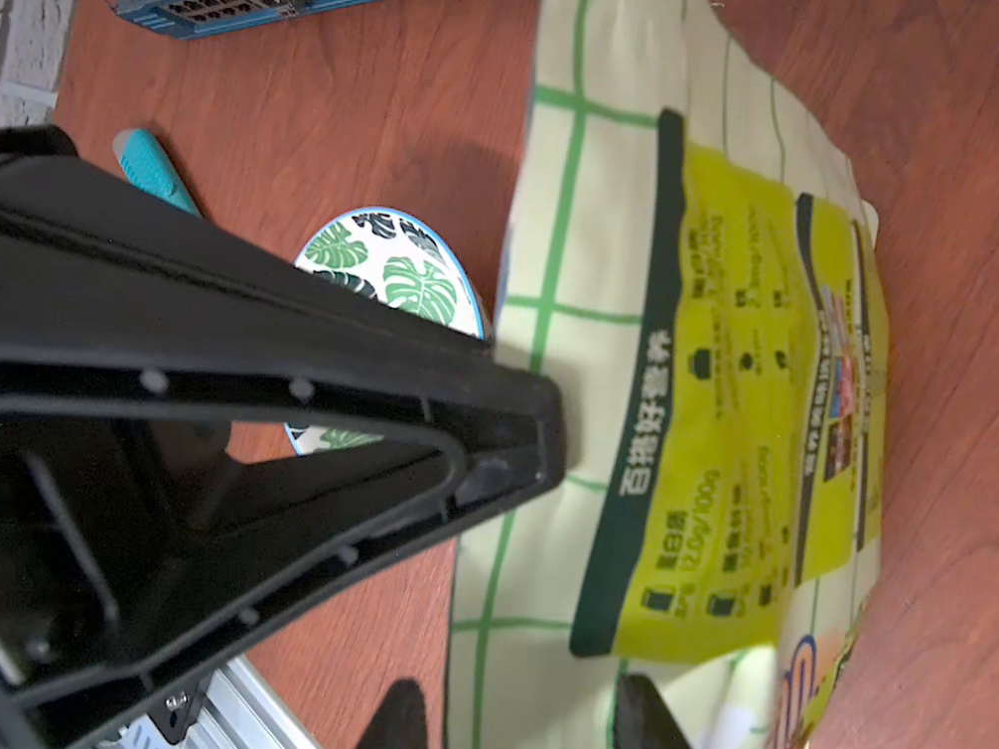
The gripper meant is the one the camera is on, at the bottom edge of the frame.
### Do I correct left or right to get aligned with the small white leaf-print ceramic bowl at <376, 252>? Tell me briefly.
Confirmed: left.

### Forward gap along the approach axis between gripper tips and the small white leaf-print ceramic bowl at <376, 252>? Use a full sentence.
The small white leaf-print ceramic bowl at <376, 252> is 9.3 inches ahead.

